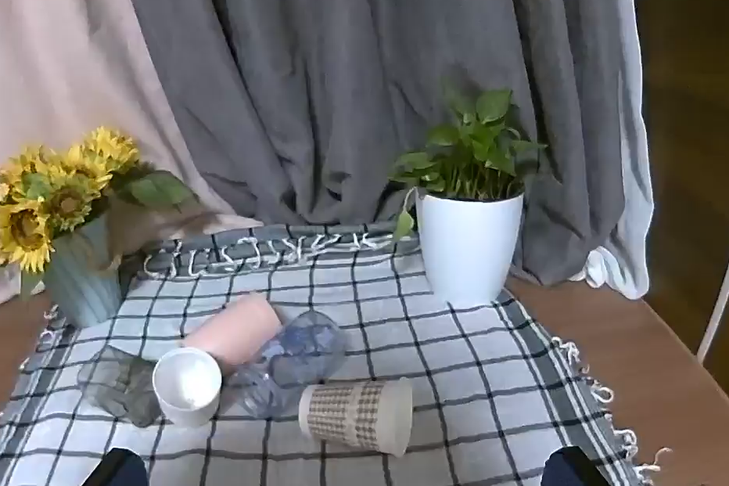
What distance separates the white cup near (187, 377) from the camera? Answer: 45.1 cm
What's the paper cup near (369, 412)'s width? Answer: 5.9 cm
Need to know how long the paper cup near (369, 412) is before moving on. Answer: 10.1 cm
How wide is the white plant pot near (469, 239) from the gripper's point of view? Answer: 11.8 cm
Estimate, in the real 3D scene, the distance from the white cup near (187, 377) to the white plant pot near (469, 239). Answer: 35.6 cm
